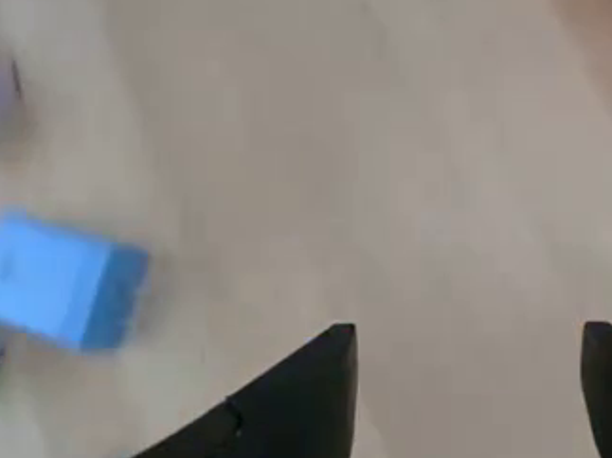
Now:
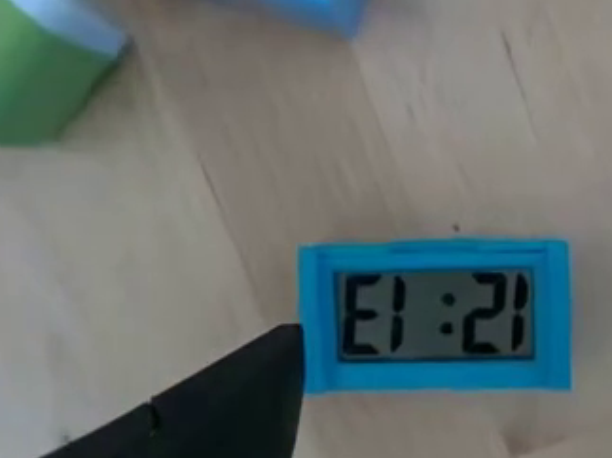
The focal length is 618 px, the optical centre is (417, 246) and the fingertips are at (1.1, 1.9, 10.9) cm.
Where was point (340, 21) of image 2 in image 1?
[98, 344]
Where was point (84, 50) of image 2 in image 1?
out of view
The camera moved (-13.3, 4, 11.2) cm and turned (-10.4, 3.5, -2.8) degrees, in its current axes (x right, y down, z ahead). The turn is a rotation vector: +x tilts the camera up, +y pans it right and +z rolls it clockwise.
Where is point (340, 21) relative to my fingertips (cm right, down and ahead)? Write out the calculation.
Same point in image 1: (98, 344)
Lens distortion: small
With the camera's turn undone = (98, 344) rotated by (10.4, -3.5, 2.8) degrees = (50, 215)
Disparity in x = 50 - 340 = -290 px
Pixels from centre = 50 - 417 = -367 px
Depth = (focal length * move right - pixels from centre * move ahead) / disparity = (618 * (-13.3) - (-367) * 11.2) / (-290) = (-8219.4 - (-4110.4)) / (-290) = -4109 / (-290) = 14.2 cm
Right of the camera = (x - centre x) * depth / focal length = (340 - 417) * 14.2 / 618 = -1.8 cm
Down from the camera = (y - centre y) * depth / focal length = (21 - 246) * 14.2 / 618 = -5.2 cm
Offset = (right, down, depth) - fingertips = (-1.8, -5.2, 14.2) - (1.1, 1.9, 10.9) = (-2.9, -7.1, 3.3) cm
Between the fingers? no
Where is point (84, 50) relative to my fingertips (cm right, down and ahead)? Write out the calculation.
Same point in image 1: out of view, so can't triangulate
Depth: about 13.8 cm
Right of the camera = (x - centre x) * depth / focal length = (84 - 417) * 13.8 / 618 = -7.4 cm
Down from the camera = (y - centre y) * depth / focal length = (50 - 246) * 13.8 / 618 = -4.4 cm
Offset = (right, down, depth) - fingertips = (-7.4, -4.4, 13.8) - (1.1, 1.9, 10.9) = (-8.5, -6.3, 2.9) cm
Between the fingers? no
